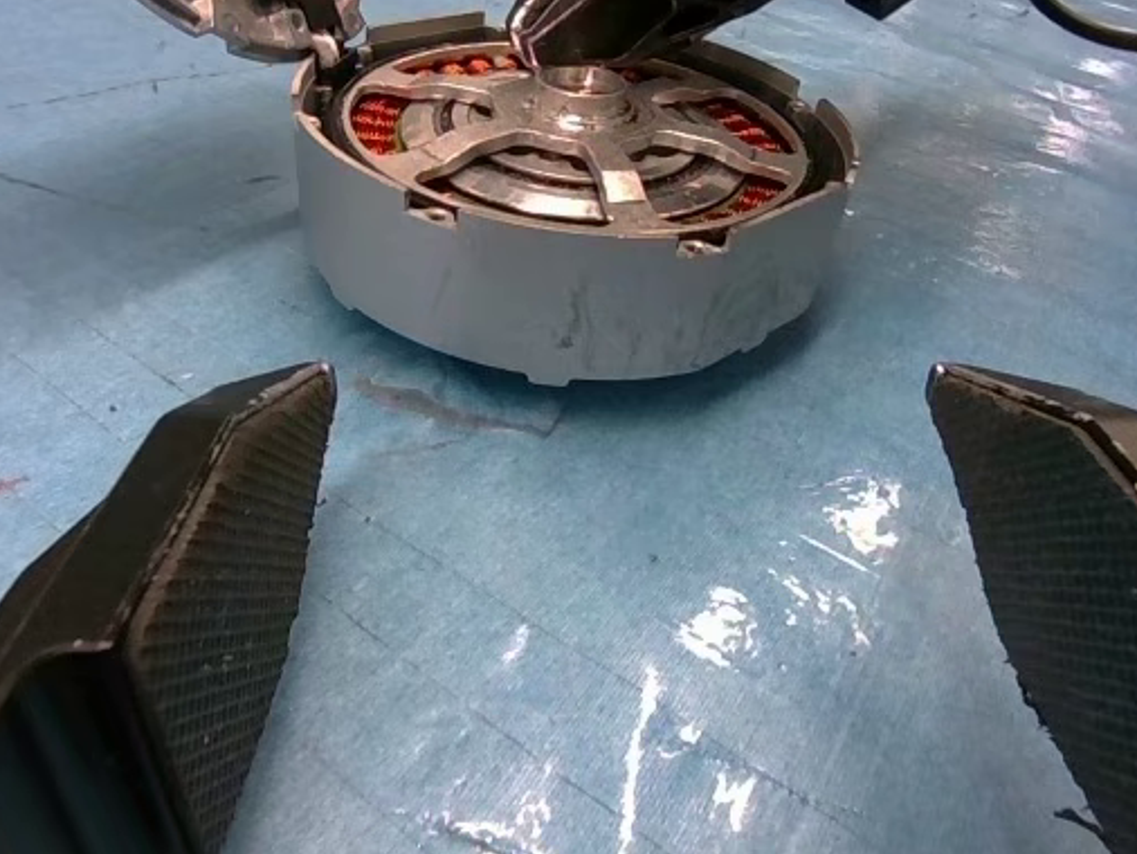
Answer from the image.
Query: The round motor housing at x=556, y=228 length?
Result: 8.2 cm.
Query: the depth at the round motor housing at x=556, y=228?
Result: 11.2 cm.
